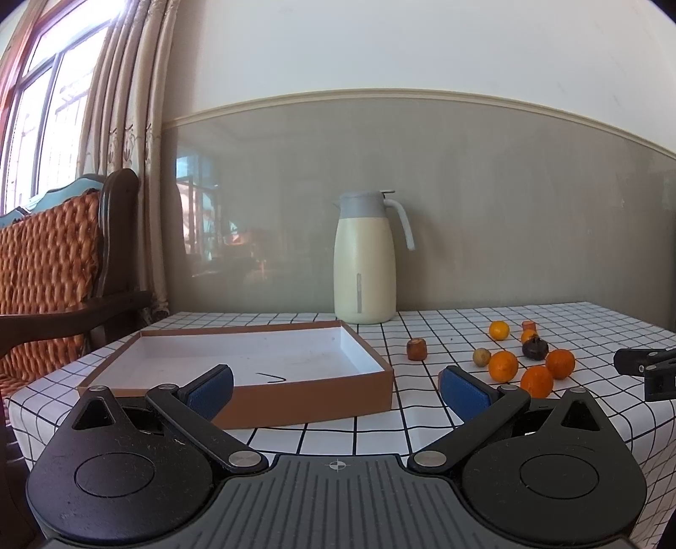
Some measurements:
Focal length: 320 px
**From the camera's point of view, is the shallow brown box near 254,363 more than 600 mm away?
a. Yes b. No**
b

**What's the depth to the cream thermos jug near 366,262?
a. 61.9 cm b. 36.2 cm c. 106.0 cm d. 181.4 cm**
a

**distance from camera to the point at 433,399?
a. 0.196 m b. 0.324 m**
b

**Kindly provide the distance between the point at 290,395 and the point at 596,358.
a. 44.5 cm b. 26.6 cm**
a

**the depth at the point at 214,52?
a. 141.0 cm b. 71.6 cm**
b

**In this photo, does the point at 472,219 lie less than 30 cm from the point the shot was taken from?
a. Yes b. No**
b

